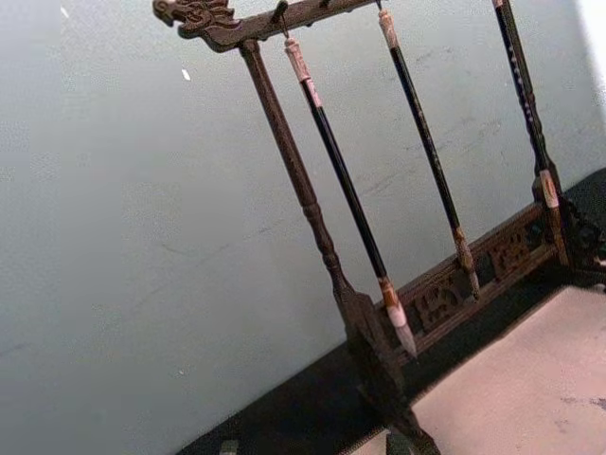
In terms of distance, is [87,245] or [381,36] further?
[381,36]

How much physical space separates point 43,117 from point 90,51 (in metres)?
0.071

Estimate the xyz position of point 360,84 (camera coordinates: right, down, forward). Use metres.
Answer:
(0.062, -0.152, 0.414)

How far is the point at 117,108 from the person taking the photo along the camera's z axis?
33.9 cm

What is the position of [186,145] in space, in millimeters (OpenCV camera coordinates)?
(-116, -74, 363)

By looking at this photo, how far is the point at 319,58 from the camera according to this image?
394 millimetres

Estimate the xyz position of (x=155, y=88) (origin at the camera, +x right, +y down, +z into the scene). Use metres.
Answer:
(-0.139, -0.125, 0.347)

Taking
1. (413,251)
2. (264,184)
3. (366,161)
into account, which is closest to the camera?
(264,184)

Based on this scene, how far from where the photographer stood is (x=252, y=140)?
0.384 metres

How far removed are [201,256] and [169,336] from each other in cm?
8.9

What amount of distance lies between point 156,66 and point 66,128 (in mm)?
97

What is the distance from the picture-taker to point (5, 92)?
1.017ft

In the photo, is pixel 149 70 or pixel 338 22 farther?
pixel 338 22

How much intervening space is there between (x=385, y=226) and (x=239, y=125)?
0.206 m

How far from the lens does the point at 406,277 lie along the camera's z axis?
469mm

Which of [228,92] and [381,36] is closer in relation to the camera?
[228,92]

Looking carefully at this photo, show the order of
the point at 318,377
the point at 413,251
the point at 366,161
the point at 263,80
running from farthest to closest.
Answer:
the point at 413,251
the point at 366,161
the point at 318,377
the point at 263,80

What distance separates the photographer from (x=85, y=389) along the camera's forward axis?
363 millimetres

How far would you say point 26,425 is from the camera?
0.350 meters

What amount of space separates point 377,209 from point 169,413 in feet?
1.054

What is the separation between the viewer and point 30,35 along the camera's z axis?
0.311m

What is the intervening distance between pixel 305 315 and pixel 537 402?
0.241 m

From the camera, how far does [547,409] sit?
0.788 feet
